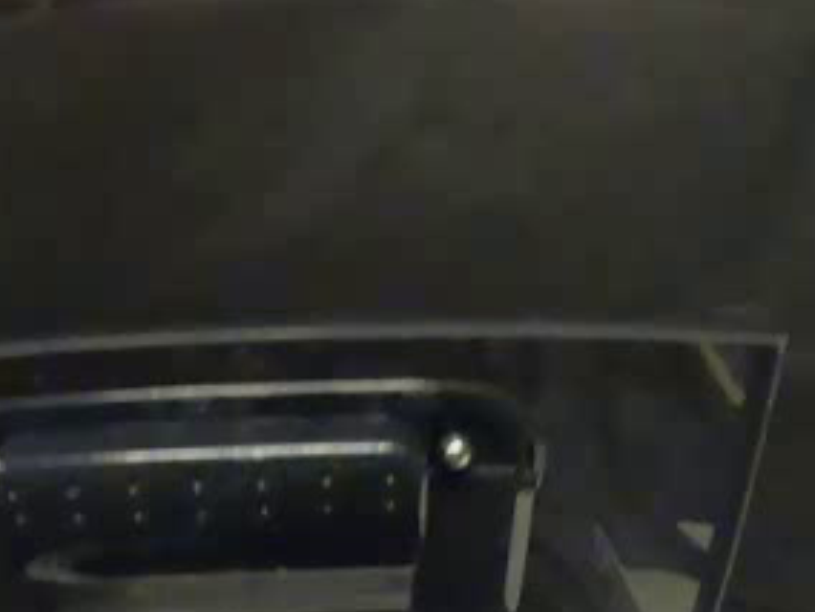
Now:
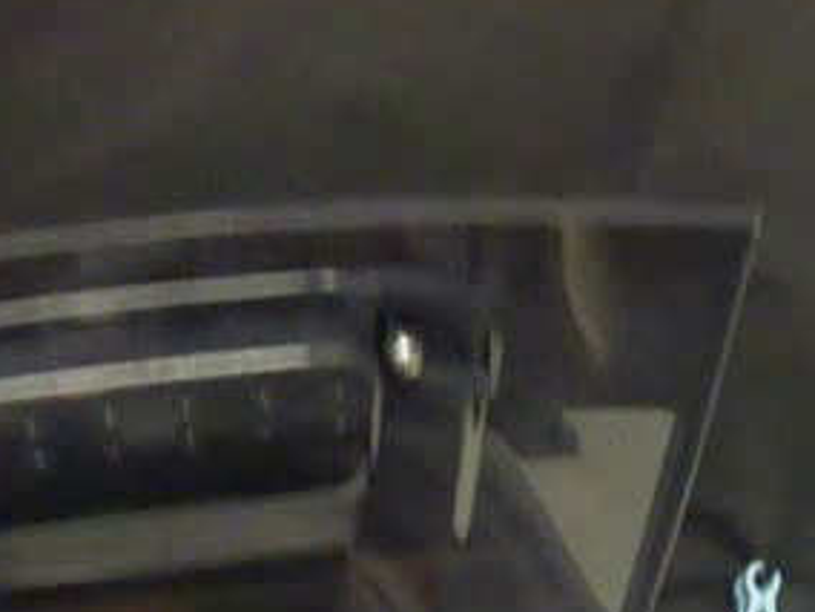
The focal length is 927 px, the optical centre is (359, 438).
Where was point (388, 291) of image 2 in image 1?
[449, 400]
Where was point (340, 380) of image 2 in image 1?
[392, 472]
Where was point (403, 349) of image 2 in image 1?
[455, 449]
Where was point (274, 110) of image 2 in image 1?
[403, 210]
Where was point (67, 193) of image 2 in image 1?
[207, 278]
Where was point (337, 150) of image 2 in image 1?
[462, 250]
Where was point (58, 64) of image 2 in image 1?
[202, 157]
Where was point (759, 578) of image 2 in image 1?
out of view
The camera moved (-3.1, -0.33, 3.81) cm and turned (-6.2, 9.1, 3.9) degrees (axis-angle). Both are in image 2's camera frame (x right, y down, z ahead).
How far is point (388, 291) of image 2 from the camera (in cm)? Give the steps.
Match in image 1: (449, 400)
Lens distortion: too large to triangulate
Depth by eye ≈ 23.1 cm
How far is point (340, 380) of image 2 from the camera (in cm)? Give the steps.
Match in image 1: (392, 472)
Lens distortion: small
With the camera's turn undone = (392, 472) rotated by (6.2, -9.1, -3.9) degrees = (243, 374)
Disparity in x = 243 - 340 = -97 px
Pixels from centre = 243 - 359 = -116 px
Depth = (focal length × move right - pixels from centre × move ahead) / disparity = (927 × (-3.1) - (-116) × 3.81) / (-97) = (-2873.7 - (-441.96)) / (-97) = -2431.74 / (-97) = 25.1 cm
